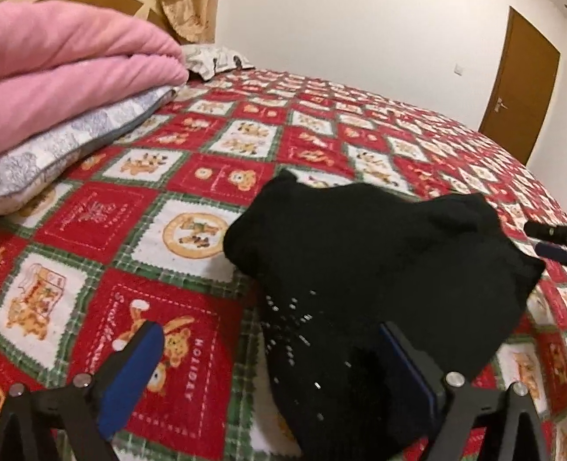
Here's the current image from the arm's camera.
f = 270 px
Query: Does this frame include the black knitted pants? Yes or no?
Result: yes
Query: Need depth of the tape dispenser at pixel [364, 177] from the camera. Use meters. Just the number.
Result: can't see any tape dispenser
